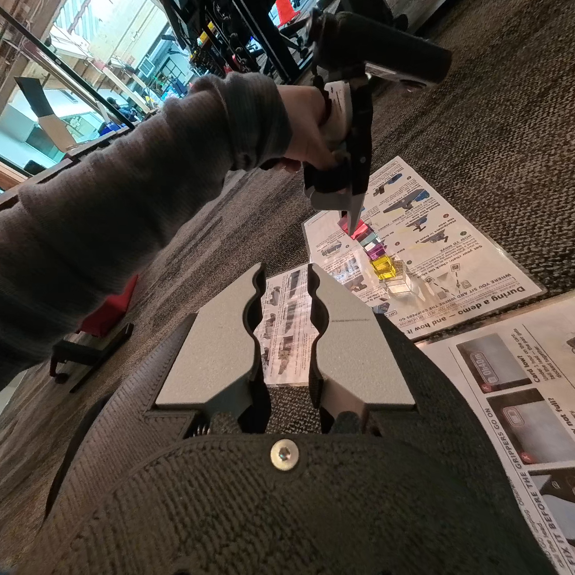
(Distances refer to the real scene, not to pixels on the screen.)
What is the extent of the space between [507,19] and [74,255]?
987 mm

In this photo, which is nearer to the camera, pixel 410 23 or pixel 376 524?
pixel 376 524

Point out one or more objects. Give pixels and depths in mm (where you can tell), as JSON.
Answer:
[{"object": "grey carpet", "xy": [497, 125], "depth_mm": 442}, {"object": "smaller sheet", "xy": [286, 330], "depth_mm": 530}, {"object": "red cube", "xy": [362, 228]}]

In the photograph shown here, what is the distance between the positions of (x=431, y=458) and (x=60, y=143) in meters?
2.847

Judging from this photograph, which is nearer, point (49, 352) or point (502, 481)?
point (502, 481)

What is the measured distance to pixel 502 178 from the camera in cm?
38.7

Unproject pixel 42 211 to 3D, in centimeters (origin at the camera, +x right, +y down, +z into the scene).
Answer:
(-18.5, -5.7, 18.3)

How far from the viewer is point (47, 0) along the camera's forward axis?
416.4 cm

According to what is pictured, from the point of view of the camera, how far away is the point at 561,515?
0.207m

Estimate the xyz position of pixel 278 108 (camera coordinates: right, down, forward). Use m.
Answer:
(-0.007, -0.137, 0.185)

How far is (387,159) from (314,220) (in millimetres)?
227

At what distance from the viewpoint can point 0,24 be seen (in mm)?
3944

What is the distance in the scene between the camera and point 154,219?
0.205m

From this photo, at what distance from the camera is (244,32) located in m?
2.407

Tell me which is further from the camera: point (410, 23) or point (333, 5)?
point (333, 5)

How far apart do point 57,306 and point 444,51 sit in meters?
0.398

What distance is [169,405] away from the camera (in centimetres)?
6.4

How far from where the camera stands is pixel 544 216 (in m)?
0.324
